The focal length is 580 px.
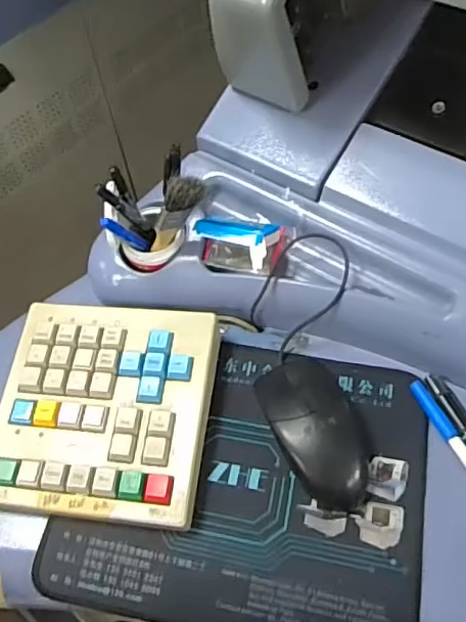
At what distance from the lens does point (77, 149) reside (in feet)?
3.27

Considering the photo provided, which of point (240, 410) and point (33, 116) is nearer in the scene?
point (240, 410)

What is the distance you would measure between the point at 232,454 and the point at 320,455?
69 millimetres

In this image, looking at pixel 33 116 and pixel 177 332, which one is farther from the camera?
pixel 33 116

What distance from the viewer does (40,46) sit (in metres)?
0.85

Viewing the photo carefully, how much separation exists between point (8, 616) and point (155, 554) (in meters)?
0.20

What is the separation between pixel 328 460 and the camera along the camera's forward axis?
0.40 meters

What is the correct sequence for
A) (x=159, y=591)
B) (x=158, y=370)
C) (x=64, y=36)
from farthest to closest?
1. (x=64, y=36)
2. (x=158, y=370)
3. (x=159, y=591)

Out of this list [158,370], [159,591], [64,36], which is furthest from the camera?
[64,36]

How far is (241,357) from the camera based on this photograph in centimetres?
47.6

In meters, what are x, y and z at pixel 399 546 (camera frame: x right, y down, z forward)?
(0.110, 0.156, 0.389)

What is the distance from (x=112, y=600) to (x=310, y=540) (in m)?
0.14

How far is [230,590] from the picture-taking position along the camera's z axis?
39.0 centimetres

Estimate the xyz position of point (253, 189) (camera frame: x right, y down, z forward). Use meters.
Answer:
(0.018, -0.102, 0.482)

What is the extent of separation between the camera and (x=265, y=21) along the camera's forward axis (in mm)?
383

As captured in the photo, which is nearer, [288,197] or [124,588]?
[124,588]

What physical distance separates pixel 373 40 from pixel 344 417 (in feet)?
0.99

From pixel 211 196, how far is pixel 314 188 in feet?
0.31

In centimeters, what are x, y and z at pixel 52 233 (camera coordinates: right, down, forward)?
(-32.7, -14.0, 103.8)

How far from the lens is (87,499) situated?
1.329 ft

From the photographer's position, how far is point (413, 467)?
418 millimetres

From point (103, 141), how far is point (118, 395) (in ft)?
2.32

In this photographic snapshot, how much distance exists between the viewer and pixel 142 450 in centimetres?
41.4
